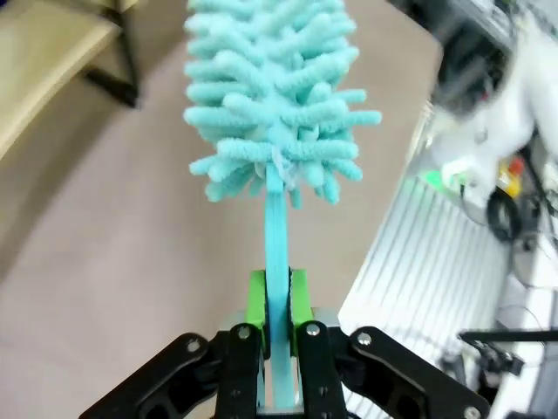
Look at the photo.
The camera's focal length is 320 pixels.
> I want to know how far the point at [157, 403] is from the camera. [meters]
0.079 meters
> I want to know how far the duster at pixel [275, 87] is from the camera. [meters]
0.115 meters
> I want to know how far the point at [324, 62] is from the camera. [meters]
0.112 meters
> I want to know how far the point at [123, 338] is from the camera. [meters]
0.331 meters
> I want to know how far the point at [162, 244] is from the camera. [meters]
0.371 meters
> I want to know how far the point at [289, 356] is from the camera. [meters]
0.128 meters
